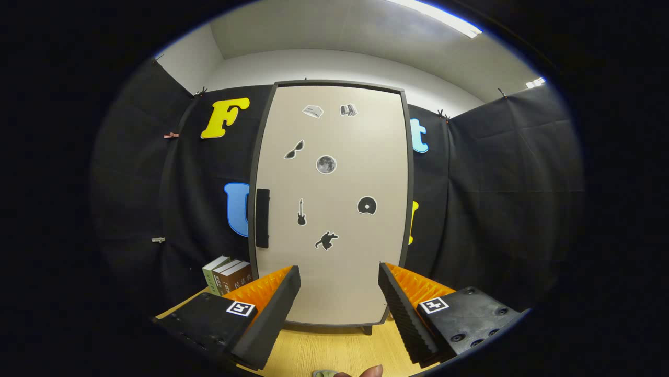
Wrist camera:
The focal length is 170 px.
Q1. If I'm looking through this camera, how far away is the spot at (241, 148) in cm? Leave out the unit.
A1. 73

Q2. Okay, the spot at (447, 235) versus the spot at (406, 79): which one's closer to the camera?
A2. spot at (447, 235)

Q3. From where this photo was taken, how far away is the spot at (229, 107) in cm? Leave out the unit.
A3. 72

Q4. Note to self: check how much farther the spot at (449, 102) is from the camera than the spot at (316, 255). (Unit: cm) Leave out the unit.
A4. 77

